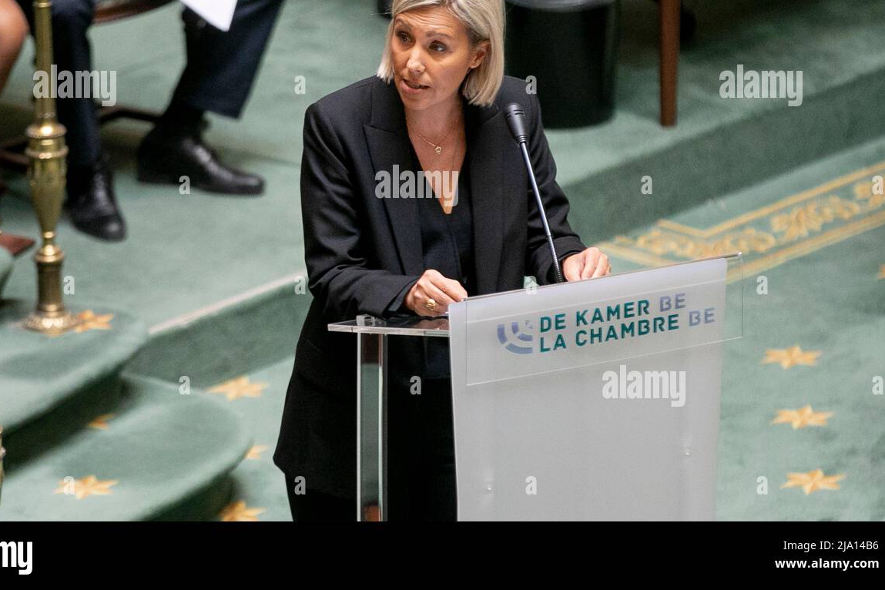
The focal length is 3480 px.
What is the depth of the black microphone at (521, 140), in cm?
514.1
